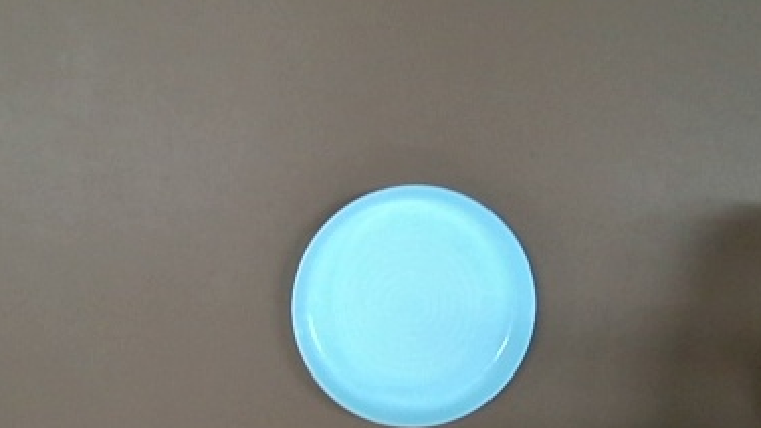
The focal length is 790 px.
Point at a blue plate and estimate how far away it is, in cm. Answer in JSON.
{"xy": [412, 305], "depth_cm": 61.0}
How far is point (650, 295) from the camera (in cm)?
60.9
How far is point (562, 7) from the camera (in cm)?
58.4
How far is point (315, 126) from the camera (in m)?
0.600
